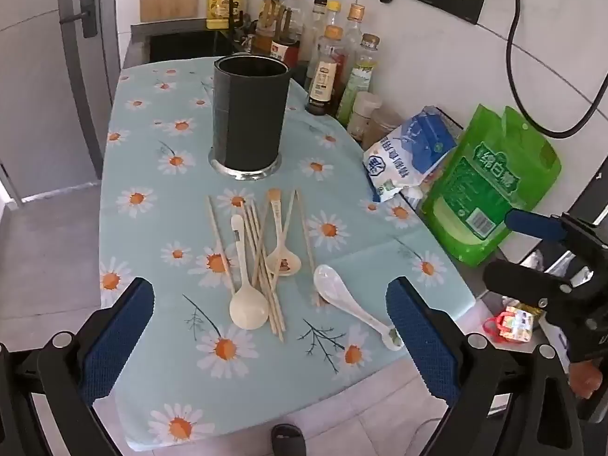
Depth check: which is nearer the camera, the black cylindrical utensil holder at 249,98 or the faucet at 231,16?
the black cylindrical utensil holder
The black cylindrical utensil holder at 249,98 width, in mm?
100 mm
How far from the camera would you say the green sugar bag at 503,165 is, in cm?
29.8 cm
